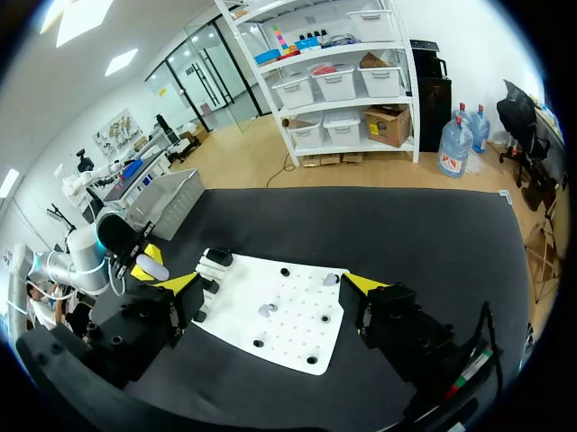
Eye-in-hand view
Distance of the point at (267, 297) from the lens? (Unit: metres) Round it. Digits only.
Answer: 0.3
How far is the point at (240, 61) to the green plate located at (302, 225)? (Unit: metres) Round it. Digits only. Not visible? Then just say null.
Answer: null
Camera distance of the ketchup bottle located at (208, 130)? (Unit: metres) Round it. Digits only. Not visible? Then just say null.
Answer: null
Which one's nearer, the point at (232, 103) or the board located at (297, 342)? Not visible? Then just say null.
Answer: board located at (297, 342)
